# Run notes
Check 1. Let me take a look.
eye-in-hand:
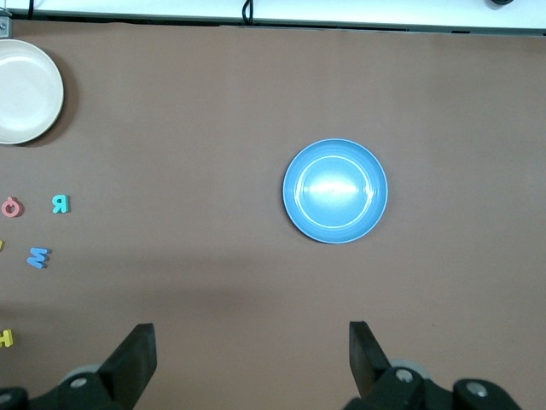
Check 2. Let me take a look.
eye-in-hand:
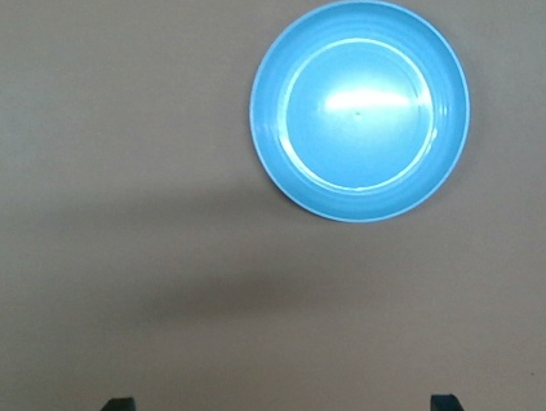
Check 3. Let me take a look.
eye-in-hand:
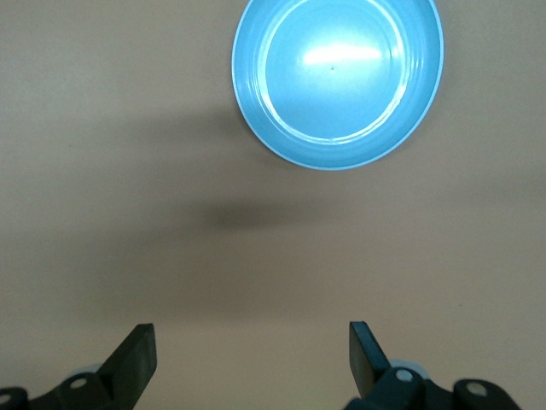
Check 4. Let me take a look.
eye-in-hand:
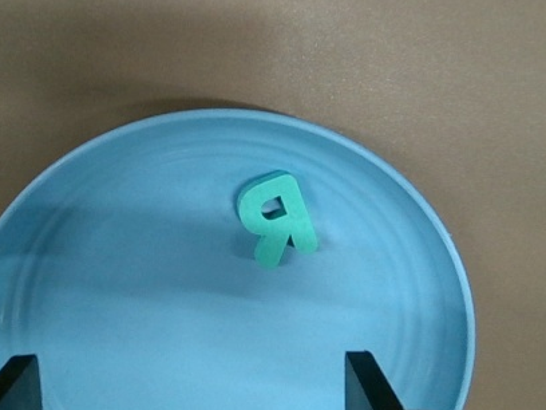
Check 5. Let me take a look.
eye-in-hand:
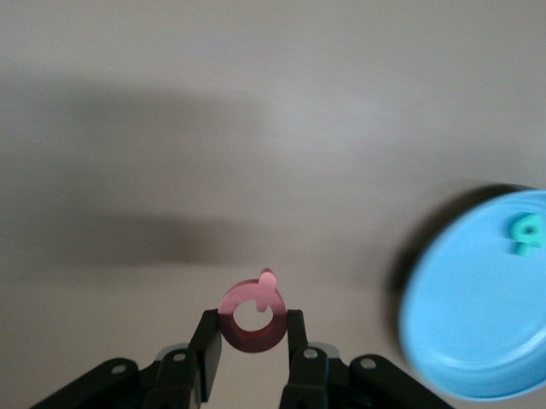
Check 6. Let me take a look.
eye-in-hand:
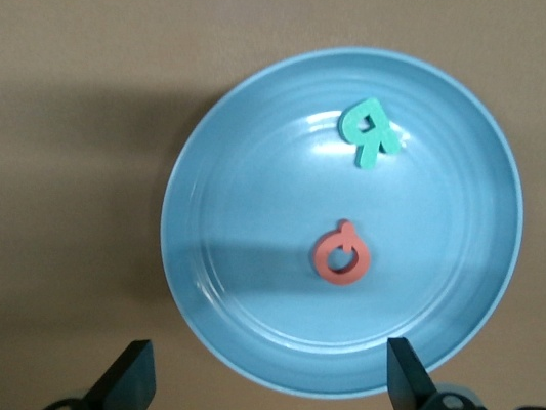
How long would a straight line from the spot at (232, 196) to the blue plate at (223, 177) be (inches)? 0.5 in or so.
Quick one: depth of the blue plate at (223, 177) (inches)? I'd estimate 8.6 in.
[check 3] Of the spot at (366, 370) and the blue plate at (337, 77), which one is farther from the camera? My answer is the blue plate at (337, 77).
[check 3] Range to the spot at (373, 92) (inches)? Estimated at 13.0 in.
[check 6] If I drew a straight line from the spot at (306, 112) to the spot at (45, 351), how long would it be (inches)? It comes to 8.3 in.
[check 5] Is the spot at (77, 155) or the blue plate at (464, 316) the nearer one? the spot at (77, 155)
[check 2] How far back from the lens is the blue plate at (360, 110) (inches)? Roughly 18.2 in.
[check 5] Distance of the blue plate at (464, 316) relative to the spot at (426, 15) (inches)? ~9.9 in
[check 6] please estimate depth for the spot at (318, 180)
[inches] 8.8 in or so.
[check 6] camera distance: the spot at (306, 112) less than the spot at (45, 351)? Yes.
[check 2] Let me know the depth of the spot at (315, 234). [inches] It's roughly 19.2 in from the lens.
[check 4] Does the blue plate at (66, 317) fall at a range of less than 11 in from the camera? Yes.
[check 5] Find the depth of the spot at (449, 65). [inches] I'd say 9.6 in.
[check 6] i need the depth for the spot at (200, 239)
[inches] 8.8 in, roughly.
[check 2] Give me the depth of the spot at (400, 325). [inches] It's roughly 19.3 in from the lens.
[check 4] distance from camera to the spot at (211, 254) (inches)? It's about 8.2 in away.
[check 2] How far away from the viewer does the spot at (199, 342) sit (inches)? The depth is 20.3 in.
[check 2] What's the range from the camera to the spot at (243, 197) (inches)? 19.3 in.
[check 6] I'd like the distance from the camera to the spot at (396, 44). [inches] Roughly 8.3 in.
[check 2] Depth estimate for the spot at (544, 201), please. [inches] About 18.1 in.
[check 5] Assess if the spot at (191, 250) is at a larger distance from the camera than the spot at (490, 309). No.
